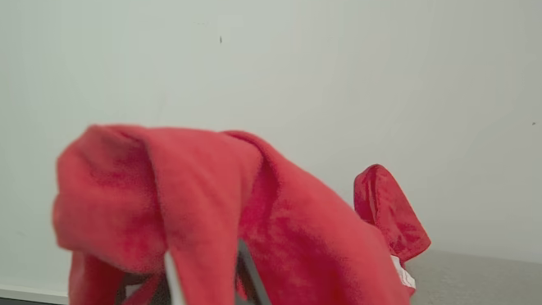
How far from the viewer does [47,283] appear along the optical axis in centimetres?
73.2

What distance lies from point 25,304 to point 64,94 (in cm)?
44.7

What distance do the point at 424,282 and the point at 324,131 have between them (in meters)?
0.298

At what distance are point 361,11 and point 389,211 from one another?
34.6 cm

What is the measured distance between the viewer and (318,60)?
2.253 ft

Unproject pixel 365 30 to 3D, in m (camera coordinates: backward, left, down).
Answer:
(-0.684, -0.139, -0.184)

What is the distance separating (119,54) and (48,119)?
165 mm

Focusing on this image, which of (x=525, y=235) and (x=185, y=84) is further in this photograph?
(x=525, y=235)

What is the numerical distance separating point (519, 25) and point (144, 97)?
0.598m

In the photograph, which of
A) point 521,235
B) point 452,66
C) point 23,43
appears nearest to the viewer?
point 23,43

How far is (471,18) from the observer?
0.696m

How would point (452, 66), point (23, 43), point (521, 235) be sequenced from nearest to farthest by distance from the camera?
1. point (23, 43)
2. point (452, 66)
3. point (521, 235)

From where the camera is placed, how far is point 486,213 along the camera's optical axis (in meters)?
0.790

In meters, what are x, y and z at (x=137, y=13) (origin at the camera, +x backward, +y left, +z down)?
(-0.636, 0.207, -0.212)

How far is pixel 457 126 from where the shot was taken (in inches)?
29.15

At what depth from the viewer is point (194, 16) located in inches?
25.51

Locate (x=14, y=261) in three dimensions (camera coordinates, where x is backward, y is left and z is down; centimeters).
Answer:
(-71.0, 50.5, 20.7)

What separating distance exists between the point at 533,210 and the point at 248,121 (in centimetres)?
55.7

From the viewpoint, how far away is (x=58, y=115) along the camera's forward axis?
0.655 meters

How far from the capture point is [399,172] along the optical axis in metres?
0.747

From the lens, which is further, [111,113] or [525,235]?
[525,235]

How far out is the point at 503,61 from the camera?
719 mm

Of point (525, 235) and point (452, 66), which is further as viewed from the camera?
point (525, 235)
